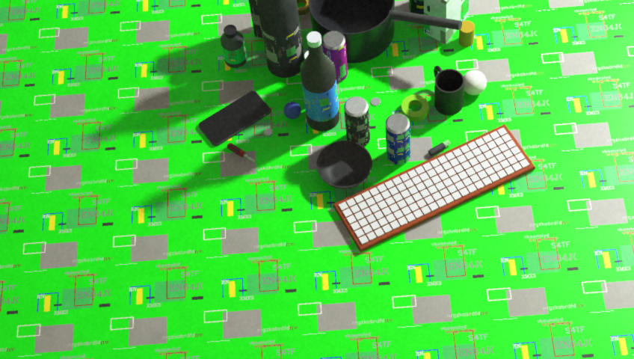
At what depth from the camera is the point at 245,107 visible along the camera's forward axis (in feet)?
9.934

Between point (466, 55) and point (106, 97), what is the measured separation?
0.849 m

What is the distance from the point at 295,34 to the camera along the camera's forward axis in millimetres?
2962

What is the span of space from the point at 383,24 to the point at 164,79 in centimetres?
53.5

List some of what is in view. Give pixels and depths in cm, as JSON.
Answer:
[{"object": "pot", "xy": [366, 24], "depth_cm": 313.5}, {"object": "ball", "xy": [474, 82], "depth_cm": 296.8}]

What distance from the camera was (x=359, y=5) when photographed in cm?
316.6

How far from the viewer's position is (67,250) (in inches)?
113.02

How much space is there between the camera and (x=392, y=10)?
301.1 centimetres

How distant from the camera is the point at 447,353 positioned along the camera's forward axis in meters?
2.685

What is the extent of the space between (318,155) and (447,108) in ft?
1.032

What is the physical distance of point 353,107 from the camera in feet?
9.367

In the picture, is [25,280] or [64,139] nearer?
[25,280]

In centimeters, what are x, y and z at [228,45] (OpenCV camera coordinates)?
(-20.4, -30.8, 303.1)

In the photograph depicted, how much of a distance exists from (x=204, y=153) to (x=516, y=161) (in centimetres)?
70.1

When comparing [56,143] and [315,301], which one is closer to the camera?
[315,301]

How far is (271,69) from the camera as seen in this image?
306.9 centimetres

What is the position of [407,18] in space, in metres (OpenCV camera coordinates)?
(0.207, -0.367, 2.992)
